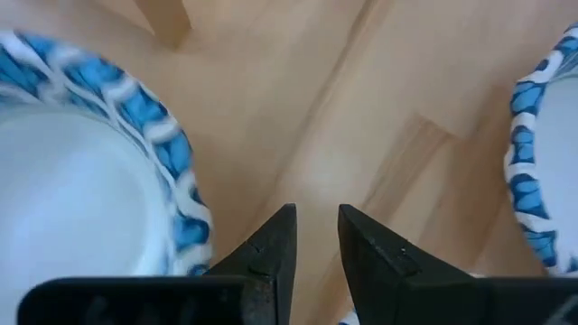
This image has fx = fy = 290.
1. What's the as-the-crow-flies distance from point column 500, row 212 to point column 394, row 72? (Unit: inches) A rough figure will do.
Best guess: 5 in.
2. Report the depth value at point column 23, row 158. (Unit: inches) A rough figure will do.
Somewhere near 7 in.
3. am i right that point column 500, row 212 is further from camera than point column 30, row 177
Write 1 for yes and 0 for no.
1
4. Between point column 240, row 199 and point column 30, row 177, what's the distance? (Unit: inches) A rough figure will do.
They're about 5 in apart.
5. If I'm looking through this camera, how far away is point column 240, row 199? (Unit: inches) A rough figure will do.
I'd say 8 in.
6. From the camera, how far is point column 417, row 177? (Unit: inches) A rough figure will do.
It's roughly 8 in from the lens.
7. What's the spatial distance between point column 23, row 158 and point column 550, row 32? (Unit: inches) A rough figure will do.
approx 15 in
